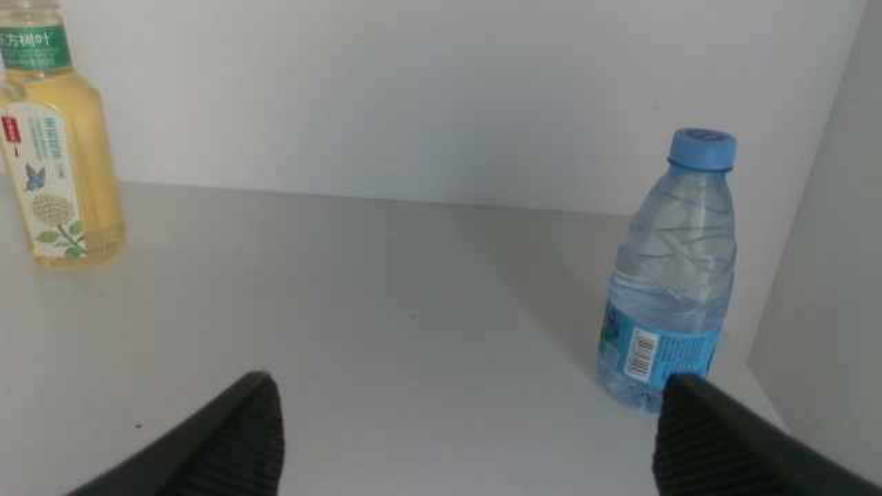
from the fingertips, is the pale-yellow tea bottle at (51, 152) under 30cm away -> No.
